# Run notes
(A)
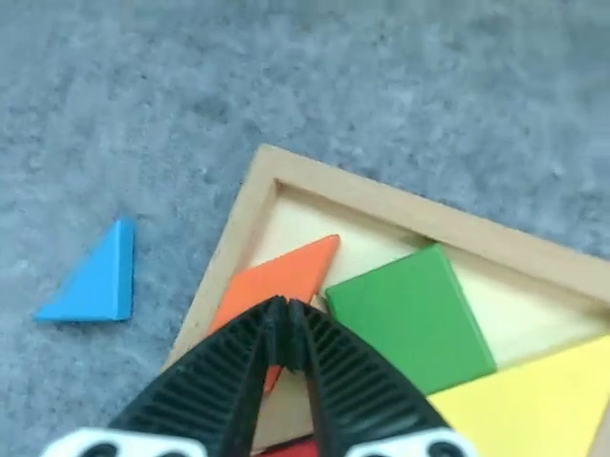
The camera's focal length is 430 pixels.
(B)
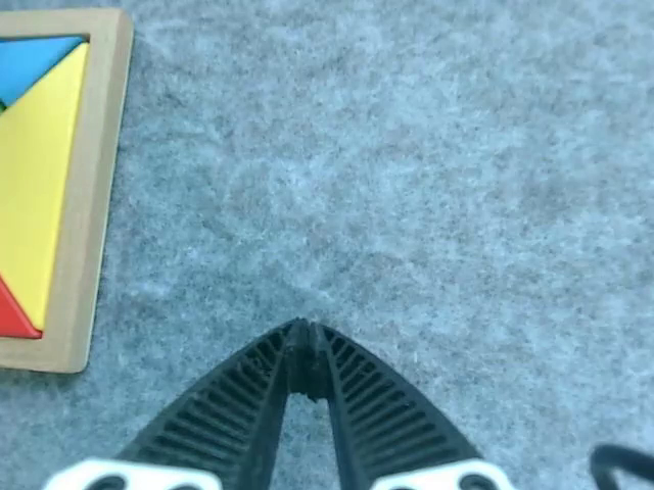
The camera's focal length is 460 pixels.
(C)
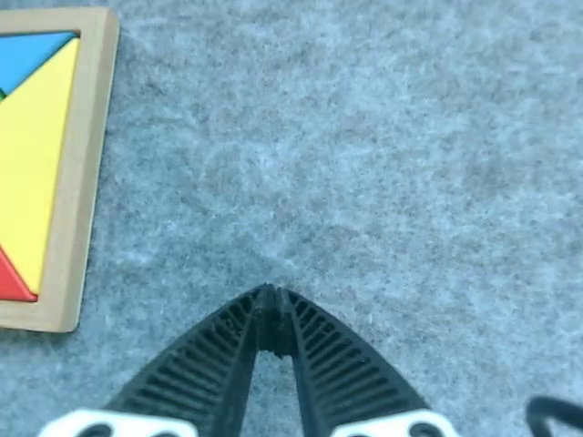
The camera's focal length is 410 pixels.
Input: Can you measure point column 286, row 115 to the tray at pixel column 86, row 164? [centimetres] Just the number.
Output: 7.2
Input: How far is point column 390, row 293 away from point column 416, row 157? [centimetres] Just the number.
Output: 4.5
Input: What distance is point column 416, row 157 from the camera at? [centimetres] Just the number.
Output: 13.6
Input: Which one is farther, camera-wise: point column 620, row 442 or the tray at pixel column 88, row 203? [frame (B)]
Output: tray at pixel column 88, row 203
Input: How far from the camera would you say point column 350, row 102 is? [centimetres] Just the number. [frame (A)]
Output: 13.7
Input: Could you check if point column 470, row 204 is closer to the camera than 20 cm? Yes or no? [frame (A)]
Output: yes
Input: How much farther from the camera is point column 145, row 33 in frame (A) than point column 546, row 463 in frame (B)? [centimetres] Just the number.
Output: 3.9
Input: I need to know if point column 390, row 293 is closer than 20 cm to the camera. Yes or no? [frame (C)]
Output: yes
